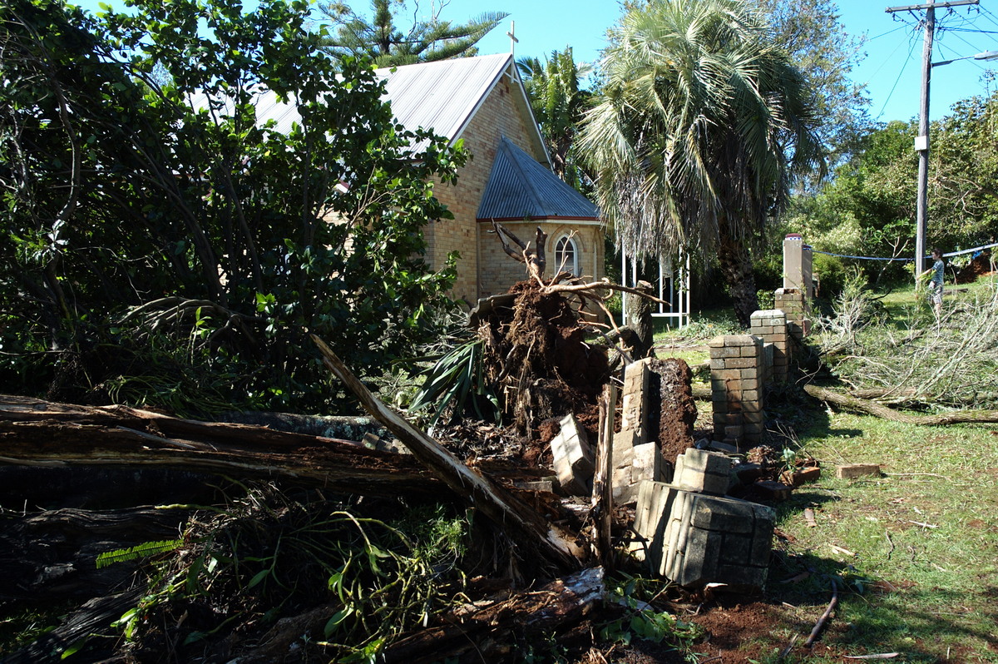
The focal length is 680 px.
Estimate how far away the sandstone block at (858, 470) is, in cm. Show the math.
Edges: (835, 471), (880, 470)
Physical span ≈ 36.4 cm
Span in pixels = √((880 − 835)² + (471 − 470)²) = 45 px
Distance from the camera = focal length × physical span / span in pixels = 680 × 36.4 / 45 = 550.0 cm
